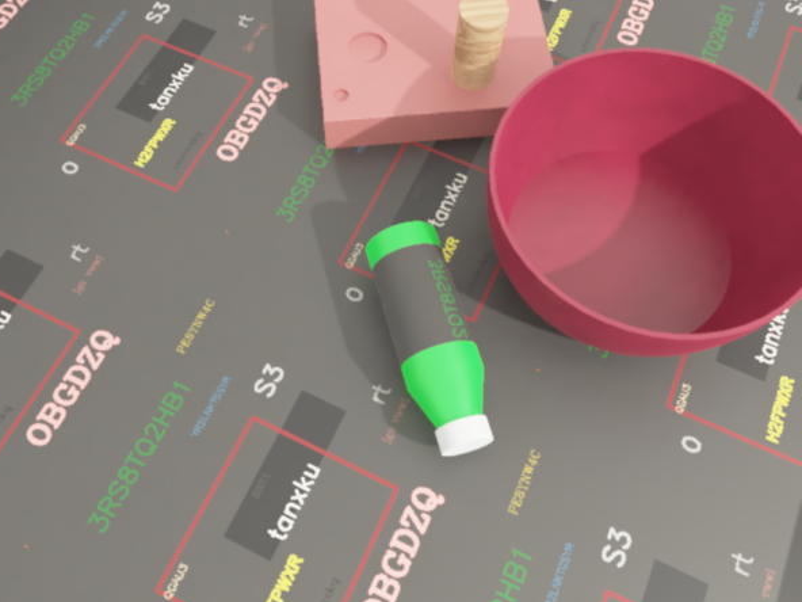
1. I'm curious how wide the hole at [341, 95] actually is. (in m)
0.011
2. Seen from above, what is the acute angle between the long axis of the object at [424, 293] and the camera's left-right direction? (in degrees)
74
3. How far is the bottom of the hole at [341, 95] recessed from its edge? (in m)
0.003
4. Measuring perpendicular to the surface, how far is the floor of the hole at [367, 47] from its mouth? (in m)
0.004
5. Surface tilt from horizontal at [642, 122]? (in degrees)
69
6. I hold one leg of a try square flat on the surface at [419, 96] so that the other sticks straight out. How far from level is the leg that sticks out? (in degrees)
90
